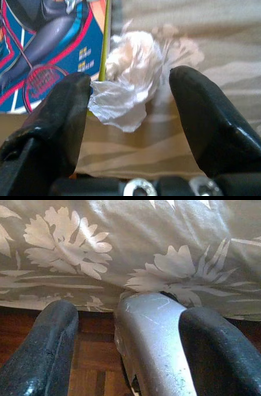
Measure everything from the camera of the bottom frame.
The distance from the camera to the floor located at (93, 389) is 60.6 centimetres.
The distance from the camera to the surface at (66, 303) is 9.7 centimetres.
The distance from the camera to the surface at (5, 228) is 25.9 centimetres.
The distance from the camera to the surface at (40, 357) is 6.0 centimetres.
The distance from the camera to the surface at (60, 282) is 34.2 centimetres.
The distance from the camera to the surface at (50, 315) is 8.2 centimetres.
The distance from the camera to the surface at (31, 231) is 26.4 centimetres.
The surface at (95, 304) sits 42.2 centimetres from the camera.
